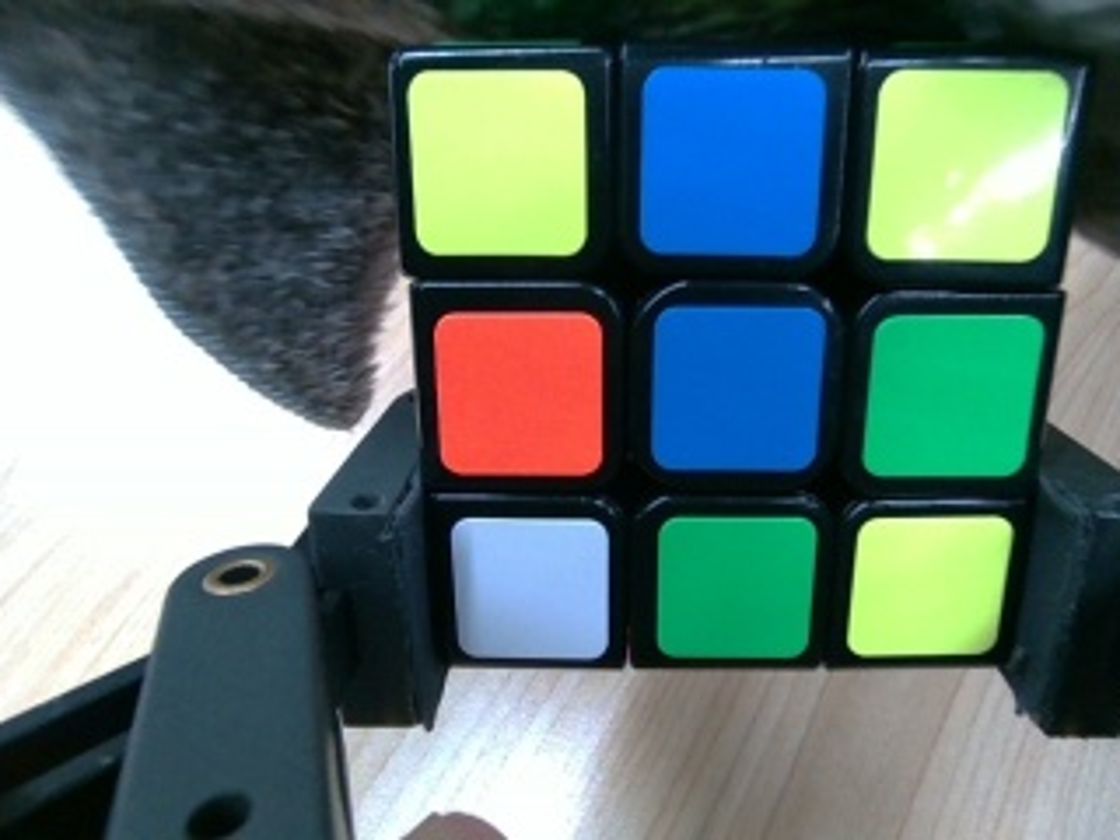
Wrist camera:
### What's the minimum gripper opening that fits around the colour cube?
6.2 centimetres

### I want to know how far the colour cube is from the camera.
7.1 centimetres

